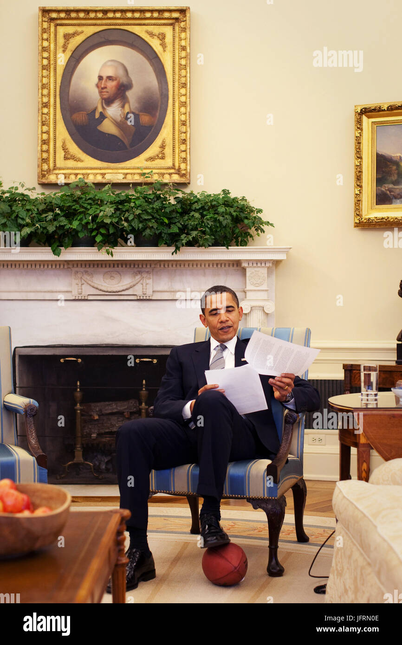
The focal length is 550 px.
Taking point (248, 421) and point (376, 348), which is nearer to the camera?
point (248, 421)

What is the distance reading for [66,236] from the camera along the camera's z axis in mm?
4055

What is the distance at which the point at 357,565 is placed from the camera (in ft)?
4.99

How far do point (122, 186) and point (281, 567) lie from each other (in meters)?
3.14

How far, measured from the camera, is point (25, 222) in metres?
4.00

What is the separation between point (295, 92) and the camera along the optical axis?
14.3ft

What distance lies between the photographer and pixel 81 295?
4.22 meters

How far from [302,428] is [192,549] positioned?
826 mm

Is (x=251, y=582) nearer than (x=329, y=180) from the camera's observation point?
Yes

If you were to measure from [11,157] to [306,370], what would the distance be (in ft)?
10.3

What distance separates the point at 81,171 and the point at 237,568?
330 cm

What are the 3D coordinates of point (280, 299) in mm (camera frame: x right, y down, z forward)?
(638, -188, 4406)

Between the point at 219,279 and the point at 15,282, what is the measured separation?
1.58m

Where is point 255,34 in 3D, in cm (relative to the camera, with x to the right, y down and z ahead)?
(43, -230, 438)

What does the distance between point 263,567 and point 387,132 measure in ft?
10.8

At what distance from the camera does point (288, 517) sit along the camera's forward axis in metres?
3.32

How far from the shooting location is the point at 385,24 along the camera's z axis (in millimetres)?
4266

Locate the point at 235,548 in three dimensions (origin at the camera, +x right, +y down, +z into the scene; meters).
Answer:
(0.14, 0.93, 2.27)

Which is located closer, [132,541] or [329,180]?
[132,541]

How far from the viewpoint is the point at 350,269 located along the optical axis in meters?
4.34

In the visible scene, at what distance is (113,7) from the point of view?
4375 millimetres
